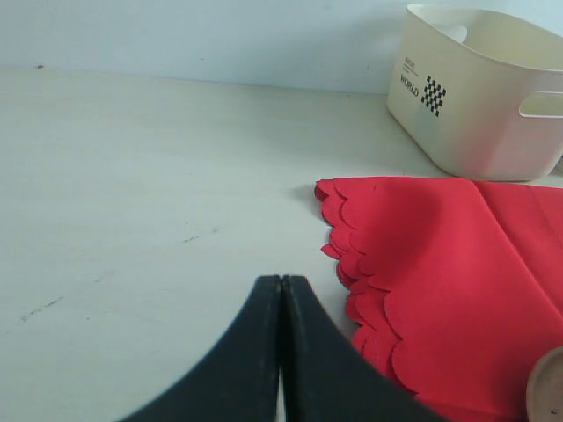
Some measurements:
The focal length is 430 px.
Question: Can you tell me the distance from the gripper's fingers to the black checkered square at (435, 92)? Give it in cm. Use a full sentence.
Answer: The gap from the gripper tips to the black checkered square at (435, 92) is around 44.3 cm.

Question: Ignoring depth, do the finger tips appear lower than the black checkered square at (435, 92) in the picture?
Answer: Yes.

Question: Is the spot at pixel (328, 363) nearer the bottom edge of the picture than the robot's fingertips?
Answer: Yes.

